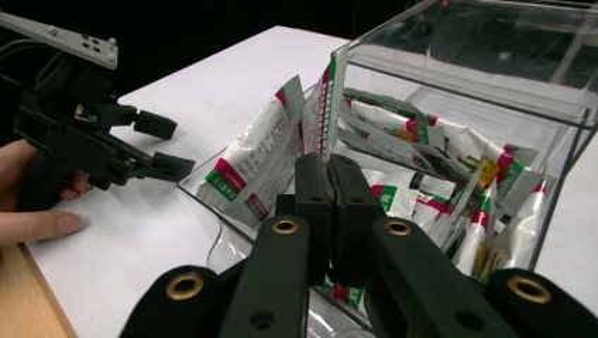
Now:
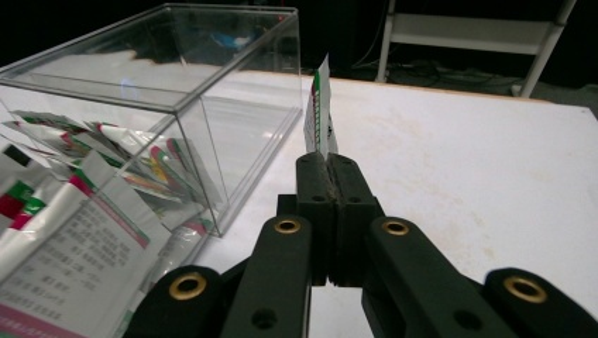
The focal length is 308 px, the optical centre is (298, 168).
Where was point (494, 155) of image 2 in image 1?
out of view
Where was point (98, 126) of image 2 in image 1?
[433, 117]
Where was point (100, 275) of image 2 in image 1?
hidden
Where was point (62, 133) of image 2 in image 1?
[407, 119]
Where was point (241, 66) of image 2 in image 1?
out of view
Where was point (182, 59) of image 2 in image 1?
[429, 49]
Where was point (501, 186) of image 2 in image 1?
out of view
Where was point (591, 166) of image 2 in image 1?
out of view
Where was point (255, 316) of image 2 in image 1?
on the gripper
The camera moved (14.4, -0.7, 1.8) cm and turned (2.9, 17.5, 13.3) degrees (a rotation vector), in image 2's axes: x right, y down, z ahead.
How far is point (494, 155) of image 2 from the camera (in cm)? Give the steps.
Same point in image 1: out of view, so can't triangulate
Depth: about 28.9 cm
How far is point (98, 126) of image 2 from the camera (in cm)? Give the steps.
Same point in image 1: (433, 117)
Lens distortion: small
With the camera's turn undone = (433, 117) rotated by (-2.9, -17.5, -13.3) degrees = (319, 119)
Shift in x = 319 - 98 = 221 px
Pixels from centre = 319 - 298 = 21 px
Depth = (focal length * move right - pixels from centre * move ahead) / shift = (308 * 14.4 - 21 * 1.8) / 221 = (4435.2 - 37.8) / 221 = 4397.4 / 221 = 19.9 cm
